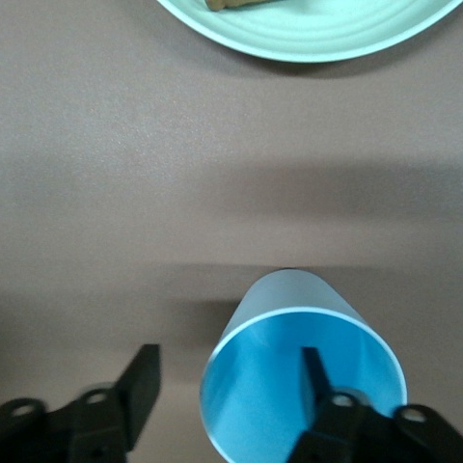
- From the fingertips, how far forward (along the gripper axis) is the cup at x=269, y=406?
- 15 millimeters.
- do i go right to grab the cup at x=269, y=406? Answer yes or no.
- Yes.
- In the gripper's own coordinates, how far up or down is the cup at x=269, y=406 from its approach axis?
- 22 millimeters down.
